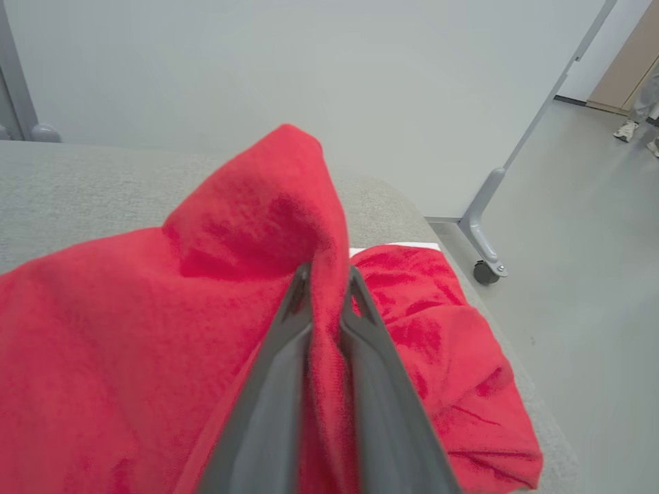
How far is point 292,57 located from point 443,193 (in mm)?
485

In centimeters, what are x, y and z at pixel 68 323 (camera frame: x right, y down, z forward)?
(-9.6, 2.8, 11.9)

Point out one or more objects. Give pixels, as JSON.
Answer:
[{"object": "wheeled post", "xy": [476, 211]}, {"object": "red cloth", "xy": [103, 330]}]

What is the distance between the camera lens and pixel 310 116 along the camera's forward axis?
620 millimetres

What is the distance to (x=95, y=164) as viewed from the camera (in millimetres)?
292

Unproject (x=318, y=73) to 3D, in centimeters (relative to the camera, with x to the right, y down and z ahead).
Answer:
(-2.0, -29.7, 57.3)

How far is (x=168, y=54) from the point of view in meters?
0.499

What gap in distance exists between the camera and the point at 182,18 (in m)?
0.473

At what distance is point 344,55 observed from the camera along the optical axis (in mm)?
564

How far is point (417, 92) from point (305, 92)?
0.214 metres

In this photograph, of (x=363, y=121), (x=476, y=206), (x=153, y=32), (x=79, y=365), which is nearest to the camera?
(x=79, y=365)

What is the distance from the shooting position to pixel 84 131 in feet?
1.772

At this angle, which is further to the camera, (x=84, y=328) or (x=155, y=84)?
(x=155, y=84)

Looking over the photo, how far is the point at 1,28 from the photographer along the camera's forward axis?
16.55 inches

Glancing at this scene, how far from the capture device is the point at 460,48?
605 millimetres

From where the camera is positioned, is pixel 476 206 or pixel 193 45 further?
pixel 476 206

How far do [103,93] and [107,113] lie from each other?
3.2 cm

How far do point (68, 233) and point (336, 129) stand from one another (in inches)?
20.32
